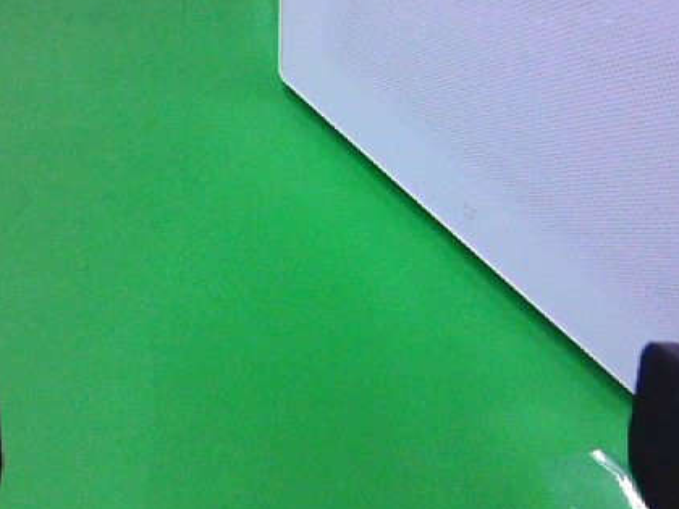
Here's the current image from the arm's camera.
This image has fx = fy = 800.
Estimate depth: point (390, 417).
It's 377 mm away.
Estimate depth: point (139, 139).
It's 475 mm away.
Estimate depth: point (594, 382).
It's 394 mm away.
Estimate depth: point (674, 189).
It's 295 mm away.
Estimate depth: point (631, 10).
It's 269 mm away.
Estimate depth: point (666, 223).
It's 307 mm away.
